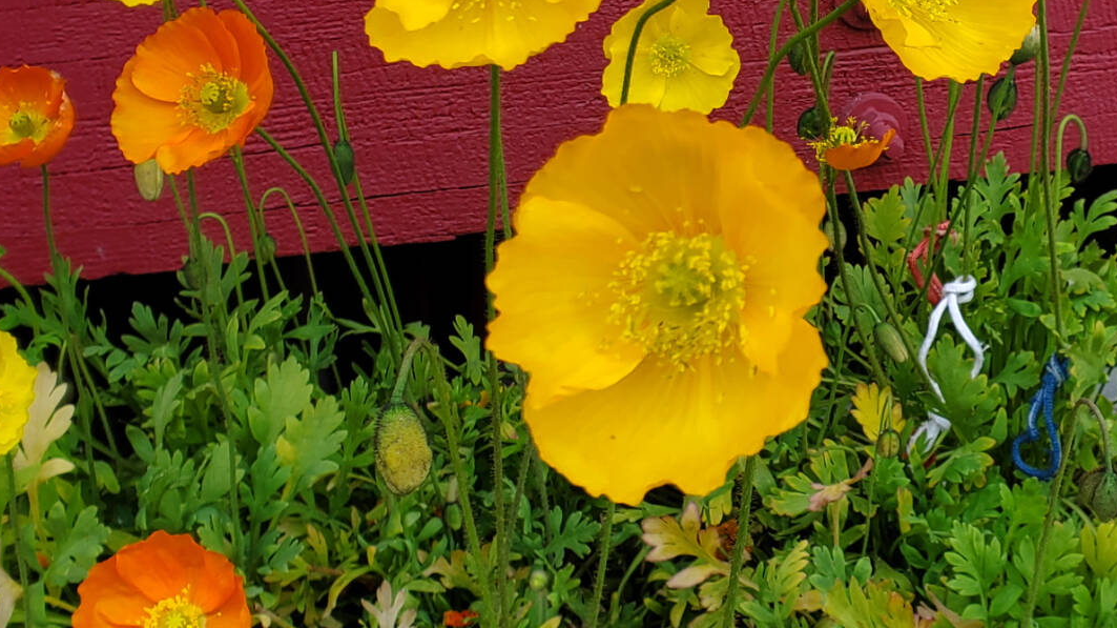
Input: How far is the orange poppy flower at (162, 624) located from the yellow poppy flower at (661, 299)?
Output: 0.184 m
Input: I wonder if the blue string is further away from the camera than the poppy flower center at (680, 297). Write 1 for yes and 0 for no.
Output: 1
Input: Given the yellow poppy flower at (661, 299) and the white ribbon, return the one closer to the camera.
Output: the yellow poppy flower
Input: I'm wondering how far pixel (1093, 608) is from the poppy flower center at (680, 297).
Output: 0.214 m
